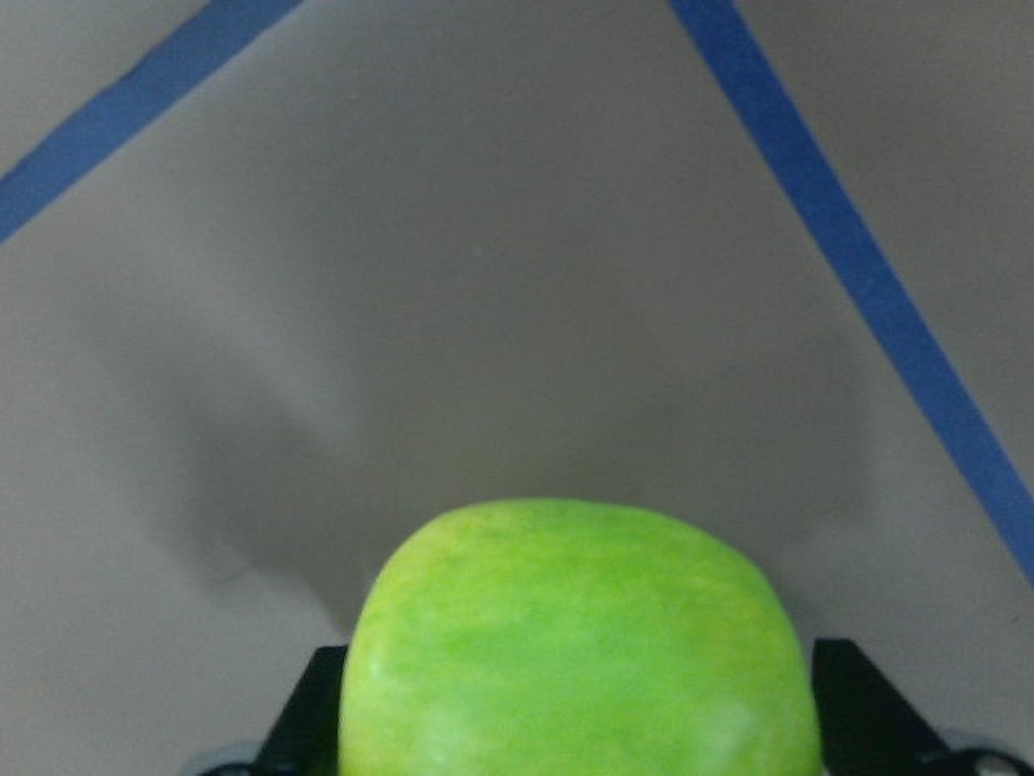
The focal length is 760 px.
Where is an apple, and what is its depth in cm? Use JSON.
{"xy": [543, 637], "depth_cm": 13.2}
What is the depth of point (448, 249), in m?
0.158
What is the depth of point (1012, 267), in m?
0.162
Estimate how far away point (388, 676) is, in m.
0.133
